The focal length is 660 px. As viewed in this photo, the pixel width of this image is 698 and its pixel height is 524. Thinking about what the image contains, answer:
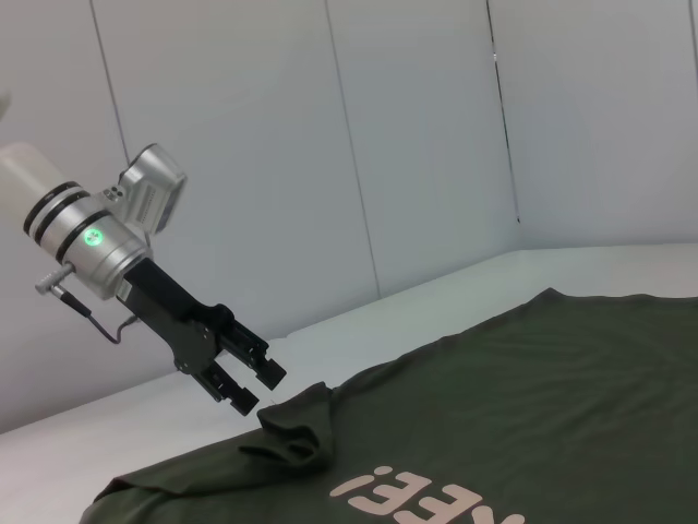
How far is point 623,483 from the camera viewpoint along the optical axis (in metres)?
0.407

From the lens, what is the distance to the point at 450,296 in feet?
3.523

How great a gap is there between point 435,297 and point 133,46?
1.946 ft

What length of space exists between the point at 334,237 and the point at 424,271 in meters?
0.220

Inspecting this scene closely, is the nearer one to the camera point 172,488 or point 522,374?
point 172,488

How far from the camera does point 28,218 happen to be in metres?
0.576

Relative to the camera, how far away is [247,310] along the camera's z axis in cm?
104.0

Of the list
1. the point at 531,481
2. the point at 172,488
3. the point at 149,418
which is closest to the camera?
the point at 531,481

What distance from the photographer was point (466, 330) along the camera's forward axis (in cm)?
81.7

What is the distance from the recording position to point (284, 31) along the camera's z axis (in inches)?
42.97

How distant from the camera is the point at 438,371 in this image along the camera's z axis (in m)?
0.692

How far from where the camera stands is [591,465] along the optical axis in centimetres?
43.5

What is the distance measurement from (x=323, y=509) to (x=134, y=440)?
308 mm

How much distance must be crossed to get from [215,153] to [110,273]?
0.468 m

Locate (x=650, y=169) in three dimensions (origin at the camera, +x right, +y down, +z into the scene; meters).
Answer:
(0.511, -0.164, 1.155)

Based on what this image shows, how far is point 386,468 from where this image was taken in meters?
0.489

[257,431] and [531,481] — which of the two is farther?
[257,431]

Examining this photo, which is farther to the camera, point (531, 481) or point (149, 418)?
point (149, 418)

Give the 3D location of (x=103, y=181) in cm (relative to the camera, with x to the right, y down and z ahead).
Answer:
(-34.6, -11.4, 91.5)

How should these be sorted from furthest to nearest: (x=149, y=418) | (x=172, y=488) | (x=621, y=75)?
(x=621, y=75) → (x=149, y=418) → (x=172, y=488)

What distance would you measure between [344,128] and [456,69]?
12.14 inches

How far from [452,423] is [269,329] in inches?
21.93

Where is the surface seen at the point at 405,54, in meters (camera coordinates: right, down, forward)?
(0.094, -0.395, 1.244)
